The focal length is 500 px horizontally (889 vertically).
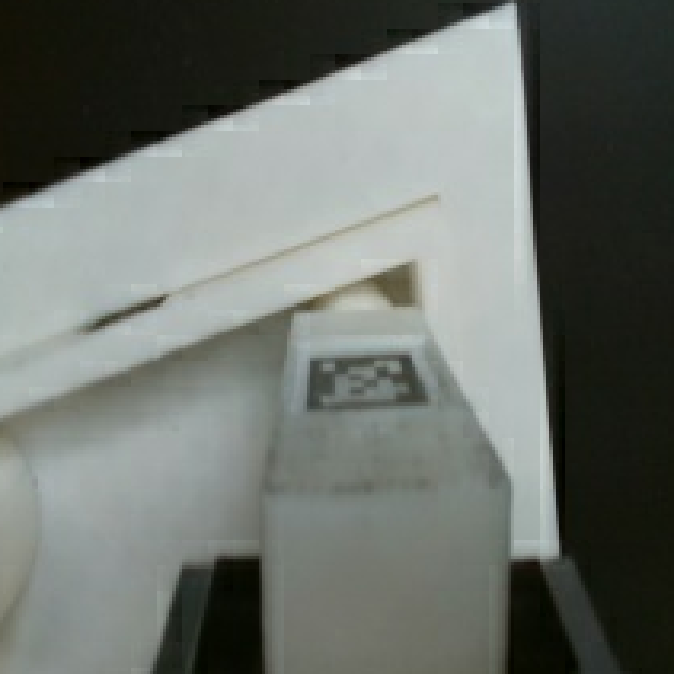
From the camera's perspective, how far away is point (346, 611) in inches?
2.51

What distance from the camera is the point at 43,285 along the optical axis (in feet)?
0.423

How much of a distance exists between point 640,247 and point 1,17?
0.614 ft

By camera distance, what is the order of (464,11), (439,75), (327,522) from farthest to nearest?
(464,11), (439,75), (327,522)

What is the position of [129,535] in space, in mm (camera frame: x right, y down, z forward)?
(-62, 33, 152)

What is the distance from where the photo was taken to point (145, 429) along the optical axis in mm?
153

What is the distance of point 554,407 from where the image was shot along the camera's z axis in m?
0.151

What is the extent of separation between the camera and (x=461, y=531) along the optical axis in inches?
2.45

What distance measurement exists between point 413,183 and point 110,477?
0.102 metres

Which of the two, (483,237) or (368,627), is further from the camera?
(483,237)

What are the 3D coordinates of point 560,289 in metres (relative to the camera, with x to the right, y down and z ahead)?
(0.065, -0.008, 0.146)

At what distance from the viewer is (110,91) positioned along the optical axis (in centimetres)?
14.7

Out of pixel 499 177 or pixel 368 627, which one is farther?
pixel 499 177

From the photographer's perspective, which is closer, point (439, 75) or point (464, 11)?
point (439, 75)

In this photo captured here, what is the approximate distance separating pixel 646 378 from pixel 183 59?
14.5 centimetres

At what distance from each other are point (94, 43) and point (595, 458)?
16.3 centimetres

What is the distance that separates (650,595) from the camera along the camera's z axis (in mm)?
156

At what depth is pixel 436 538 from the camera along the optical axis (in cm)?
6.2

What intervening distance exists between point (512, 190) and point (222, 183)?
2.72 inches

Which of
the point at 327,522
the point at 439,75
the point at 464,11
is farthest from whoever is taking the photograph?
the point at 464,11

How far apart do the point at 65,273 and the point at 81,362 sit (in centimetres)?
1.3

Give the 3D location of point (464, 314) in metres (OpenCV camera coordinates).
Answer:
(0.031, -0.003, 0.122)

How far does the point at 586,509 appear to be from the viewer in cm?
15.4
